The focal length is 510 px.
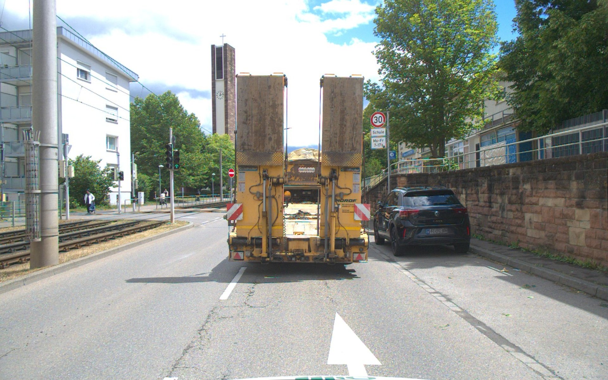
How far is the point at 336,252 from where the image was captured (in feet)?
29.1

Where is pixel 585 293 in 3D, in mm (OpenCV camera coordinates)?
(3912, 1440, 7247)

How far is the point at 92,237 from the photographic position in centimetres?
1890

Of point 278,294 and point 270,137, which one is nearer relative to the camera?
point 278,294

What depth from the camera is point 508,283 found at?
26.9 ft

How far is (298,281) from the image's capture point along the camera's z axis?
343 inches

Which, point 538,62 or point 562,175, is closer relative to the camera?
point 562,175

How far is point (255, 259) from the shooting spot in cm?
919

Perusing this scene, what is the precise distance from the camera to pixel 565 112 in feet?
48.0

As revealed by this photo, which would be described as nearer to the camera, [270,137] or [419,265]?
[270,137]

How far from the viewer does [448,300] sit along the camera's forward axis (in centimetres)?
721

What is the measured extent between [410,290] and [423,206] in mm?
4094

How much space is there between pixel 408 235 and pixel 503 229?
2616 millimetres

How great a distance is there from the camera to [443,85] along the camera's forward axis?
21361mm

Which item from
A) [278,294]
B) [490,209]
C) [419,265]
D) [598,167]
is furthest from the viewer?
[490,209]

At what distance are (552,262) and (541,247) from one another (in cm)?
129

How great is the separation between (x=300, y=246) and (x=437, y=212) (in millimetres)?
3918

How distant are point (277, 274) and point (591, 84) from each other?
10.6 meters

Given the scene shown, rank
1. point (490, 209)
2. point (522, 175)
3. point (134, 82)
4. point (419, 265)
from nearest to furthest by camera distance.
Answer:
point (419, 265)
point (522, 175)
point (490, 209)
point (134, 82)

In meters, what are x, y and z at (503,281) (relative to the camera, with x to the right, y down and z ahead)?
(3.19, 1.48, 8.40)

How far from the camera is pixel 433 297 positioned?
7.39 metres

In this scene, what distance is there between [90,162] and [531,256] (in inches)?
1508

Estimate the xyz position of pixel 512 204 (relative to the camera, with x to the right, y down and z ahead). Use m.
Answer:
(4.72, 0.39, 11.86)
